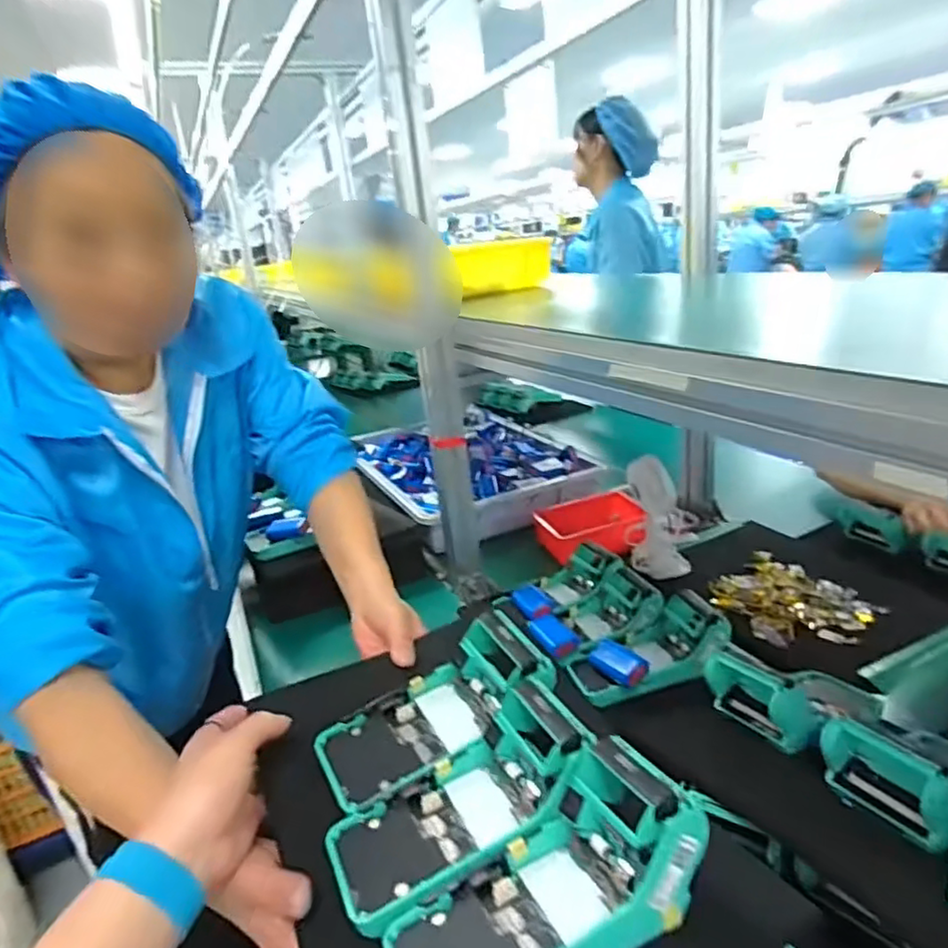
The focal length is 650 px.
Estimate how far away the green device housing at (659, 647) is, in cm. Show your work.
Edge pixels: (588, 700), (720, 613)
Actual size: about 17.4 cm
Size in pixels = sqrt((720 - 588)^2 + (700 - 613)^2) = 158 px
Distance from the camera = focal length * actual size / size in pixels = 650 * 17.4 / 158 = 71.6 cm
